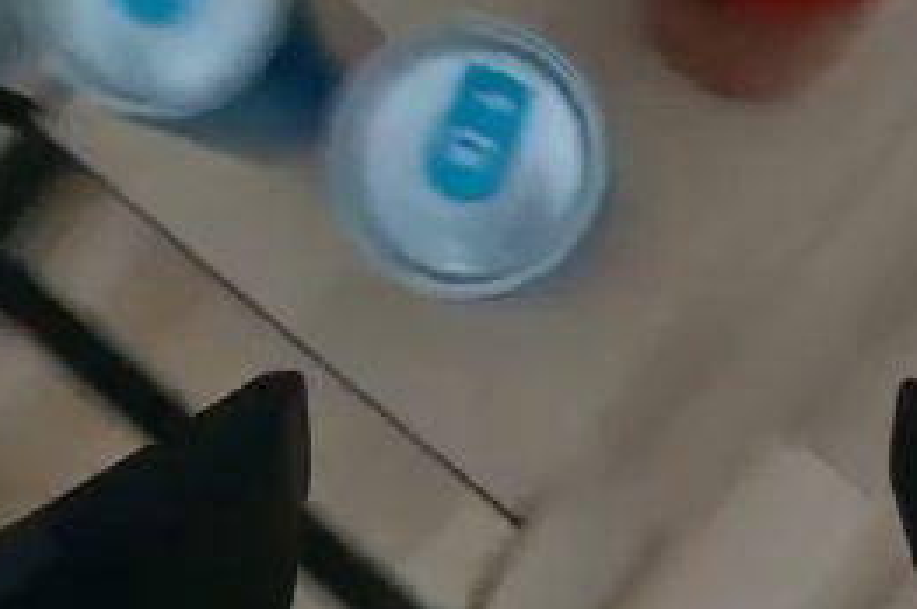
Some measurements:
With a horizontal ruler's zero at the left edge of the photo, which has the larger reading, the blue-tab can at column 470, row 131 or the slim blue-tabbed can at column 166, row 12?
The blue-tab can.
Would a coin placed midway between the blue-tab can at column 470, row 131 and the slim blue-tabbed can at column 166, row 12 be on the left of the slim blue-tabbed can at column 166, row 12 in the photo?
No.
